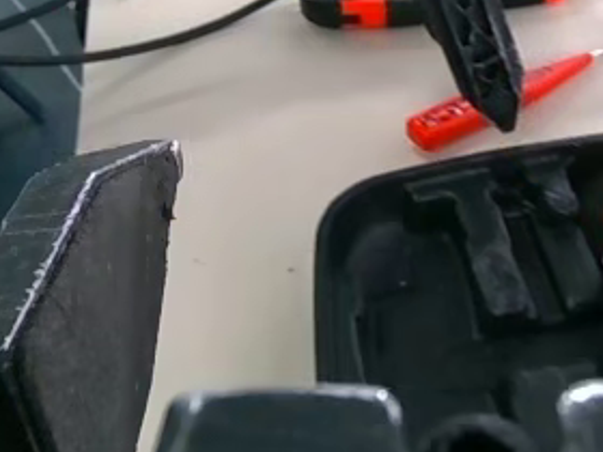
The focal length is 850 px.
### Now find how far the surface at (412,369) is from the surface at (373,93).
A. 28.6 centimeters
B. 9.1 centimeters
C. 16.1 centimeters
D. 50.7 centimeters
C

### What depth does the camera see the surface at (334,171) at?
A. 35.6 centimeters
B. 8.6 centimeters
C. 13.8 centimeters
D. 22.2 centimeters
A

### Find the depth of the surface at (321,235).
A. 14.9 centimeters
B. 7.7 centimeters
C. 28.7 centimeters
C

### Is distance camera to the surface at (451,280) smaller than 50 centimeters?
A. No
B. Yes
B

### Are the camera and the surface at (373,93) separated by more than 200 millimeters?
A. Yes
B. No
A

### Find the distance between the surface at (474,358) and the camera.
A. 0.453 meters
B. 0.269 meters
B

